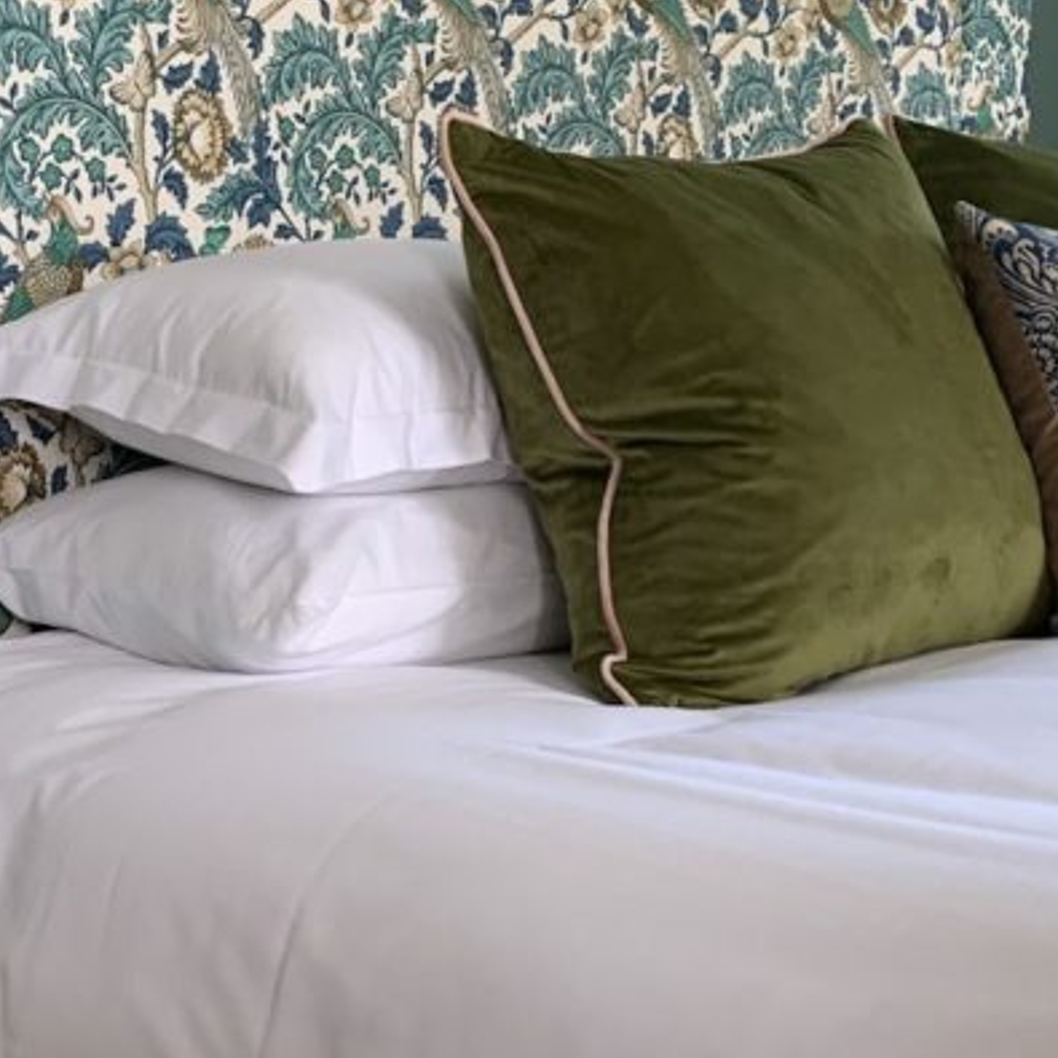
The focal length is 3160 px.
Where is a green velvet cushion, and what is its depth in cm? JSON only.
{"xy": [748, 416], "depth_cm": 227.3}
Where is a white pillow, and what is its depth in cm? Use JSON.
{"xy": [279, 571], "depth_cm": 235.2}
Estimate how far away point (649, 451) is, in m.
2.31
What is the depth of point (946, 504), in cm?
233.3
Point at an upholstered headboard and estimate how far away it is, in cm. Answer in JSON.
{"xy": [226, 1], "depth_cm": 282.4}
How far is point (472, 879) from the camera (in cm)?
189.8
